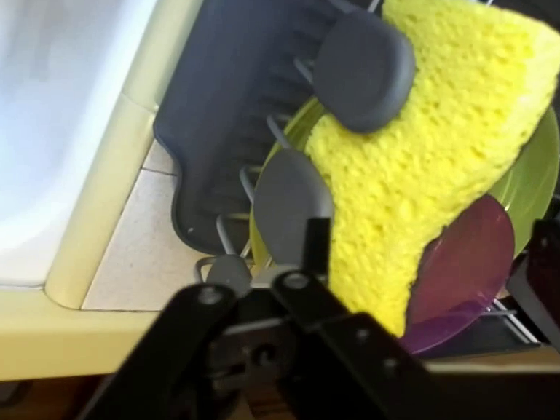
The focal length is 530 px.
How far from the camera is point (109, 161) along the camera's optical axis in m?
0.316

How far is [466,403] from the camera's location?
7.6 cm

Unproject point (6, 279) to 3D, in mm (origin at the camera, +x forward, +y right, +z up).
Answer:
(346, -165, -42)

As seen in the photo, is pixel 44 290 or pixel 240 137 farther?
pixel 44 290

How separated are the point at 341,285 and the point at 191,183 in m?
0.138

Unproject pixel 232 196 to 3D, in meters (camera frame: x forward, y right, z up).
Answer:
(0.321, -0.027, 0.008)

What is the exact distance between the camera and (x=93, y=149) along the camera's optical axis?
0.321 meters

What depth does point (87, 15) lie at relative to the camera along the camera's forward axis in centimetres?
31.8

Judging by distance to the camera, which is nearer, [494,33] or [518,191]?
[494,33]

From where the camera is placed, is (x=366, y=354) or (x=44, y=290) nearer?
(x=366, y=354)

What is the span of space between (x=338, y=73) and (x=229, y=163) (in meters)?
0.121

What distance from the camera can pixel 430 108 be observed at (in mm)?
170

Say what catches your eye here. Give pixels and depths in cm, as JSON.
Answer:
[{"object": "yellow sponge", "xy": [448, 118], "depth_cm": 16.5}]

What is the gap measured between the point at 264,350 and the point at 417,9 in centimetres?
12.6

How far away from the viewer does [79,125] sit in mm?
319

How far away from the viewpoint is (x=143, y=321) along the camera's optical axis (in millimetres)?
383

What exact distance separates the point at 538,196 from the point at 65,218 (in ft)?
0.945

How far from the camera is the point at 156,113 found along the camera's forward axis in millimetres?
298
